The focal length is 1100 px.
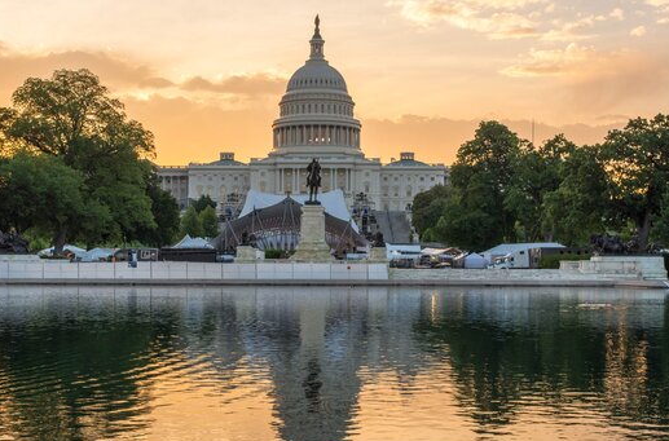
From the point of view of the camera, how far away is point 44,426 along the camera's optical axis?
17911 millimetres

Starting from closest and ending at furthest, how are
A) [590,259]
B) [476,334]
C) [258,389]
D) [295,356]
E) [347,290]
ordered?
[258,389] < [295,356] < [476,334] < [347,290] < [590,259]

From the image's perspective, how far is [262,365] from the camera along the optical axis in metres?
26.0

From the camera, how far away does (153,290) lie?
60909 millimetres

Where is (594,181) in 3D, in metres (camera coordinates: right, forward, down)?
(18.76, 80.86, -2.79)

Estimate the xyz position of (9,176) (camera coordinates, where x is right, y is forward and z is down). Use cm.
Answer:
(-2268, 7622, -308)

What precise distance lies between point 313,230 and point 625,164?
23453 mm

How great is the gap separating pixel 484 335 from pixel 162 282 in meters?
35.3

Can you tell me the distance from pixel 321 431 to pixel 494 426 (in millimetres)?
2963

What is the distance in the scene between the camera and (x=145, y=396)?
21.1 m

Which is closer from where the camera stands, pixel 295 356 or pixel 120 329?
pixel 295 356

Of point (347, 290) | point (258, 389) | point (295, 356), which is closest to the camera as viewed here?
point (258, 389)

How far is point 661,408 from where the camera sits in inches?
810

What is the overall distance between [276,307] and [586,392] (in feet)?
83.2

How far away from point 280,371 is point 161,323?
43.0 feet

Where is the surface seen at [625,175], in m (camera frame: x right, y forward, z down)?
(20.92, 80.66, -3.24)

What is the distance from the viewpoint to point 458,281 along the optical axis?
2749 inches

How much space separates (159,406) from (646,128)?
67.3 meters

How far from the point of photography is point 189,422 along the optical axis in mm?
18524

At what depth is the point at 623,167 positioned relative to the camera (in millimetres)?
80857

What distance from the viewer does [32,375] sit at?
23753 millimetres

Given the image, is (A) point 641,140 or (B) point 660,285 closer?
(B) point 660,285

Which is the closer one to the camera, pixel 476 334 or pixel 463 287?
pixel 476 334
